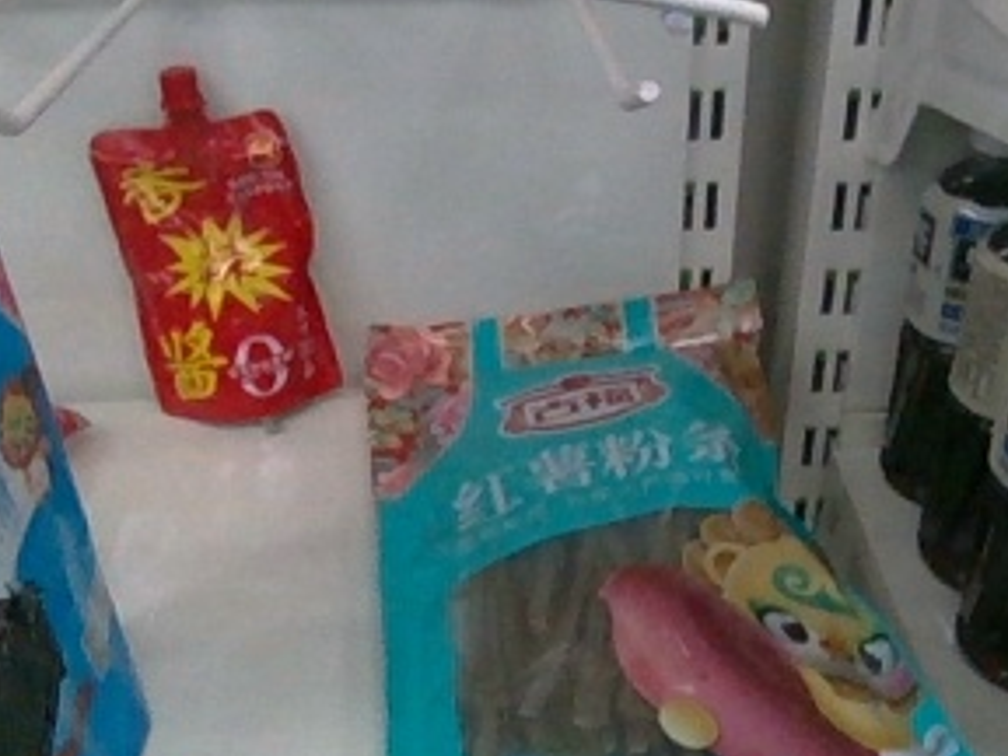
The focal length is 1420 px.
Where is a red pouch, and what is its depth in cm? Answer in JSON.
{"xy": [208, 208], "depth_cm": 67.4}
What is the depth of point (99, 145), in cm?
66.4
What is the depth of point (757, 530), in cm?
55.7
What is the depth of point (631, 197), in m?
0.712
